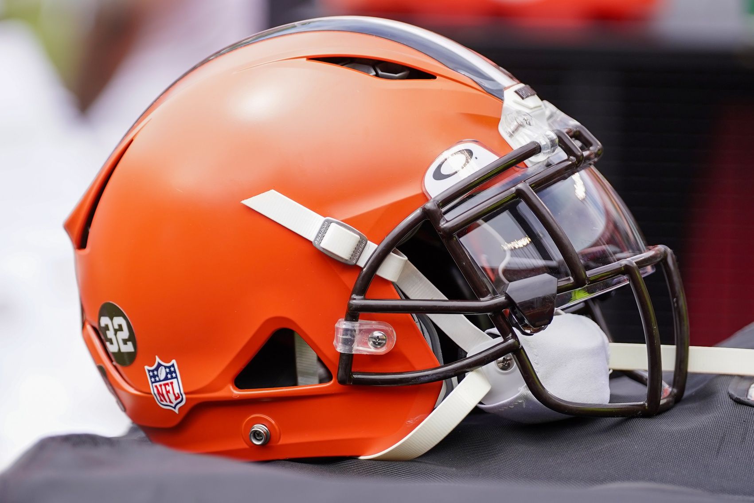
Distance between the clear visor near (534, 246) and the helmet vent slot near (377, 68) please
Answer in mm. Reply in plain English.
I'd say 141 mm.

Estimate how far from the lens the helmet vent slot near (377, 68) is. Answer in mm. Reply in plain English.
650 mm.

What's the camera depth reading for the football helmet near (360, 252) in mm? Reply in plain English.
That's 602 mm.

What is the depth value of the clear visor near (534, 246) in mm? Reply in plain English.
Maybe 607 mm.

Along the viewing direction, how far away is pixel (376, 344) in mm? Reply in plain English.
Estimated at 609 mm.

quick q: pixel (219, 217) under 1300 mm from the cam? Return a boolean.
true

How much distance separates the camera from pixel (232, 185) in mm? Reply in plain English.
Roughly 612 mm.

